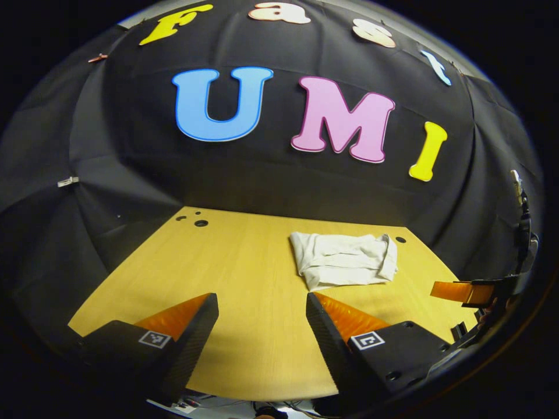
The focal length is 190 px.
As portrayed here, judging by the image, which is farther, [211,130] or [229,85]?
[211,130]

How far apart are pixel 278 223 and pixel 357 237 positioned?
0.311 meters

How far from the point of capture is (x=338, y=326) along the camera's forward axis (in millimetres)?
96

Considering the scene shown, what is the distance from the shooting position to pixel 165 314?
0.310 feet

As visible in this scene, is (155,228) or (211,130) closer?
(211,130)

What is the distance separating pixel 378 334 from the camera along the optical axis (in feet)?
0.230

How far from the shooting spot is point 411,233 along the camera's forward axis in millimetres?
762

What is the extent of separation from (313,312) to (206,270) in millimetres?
385

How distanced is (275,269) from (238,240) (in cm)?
18.6

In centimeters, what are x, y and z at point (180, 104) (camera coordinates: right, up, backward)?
(-31.3, 39.4, -45.2)

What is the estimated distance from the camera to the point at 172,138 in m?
0.530

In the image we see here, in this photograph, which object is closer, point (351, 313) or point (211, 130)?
point (351, 313)

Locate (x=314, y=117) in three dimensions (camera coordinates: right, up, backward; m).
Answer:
(0.115, 0.322, -0.509)

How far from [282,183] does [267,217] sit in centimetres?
19.3

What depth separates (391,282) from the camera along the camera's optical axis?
44.2 centimetres

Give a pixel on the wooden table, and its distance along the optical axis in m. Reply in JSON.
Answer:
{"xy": [253, 279], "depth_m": 0.427}

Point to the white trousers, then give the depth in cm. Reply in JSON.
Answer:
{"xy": [344, 259], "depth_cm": 53.0}

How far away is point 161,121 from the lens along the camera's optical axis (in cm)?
48.3

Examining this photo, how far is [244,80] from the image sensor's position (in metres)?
0.429
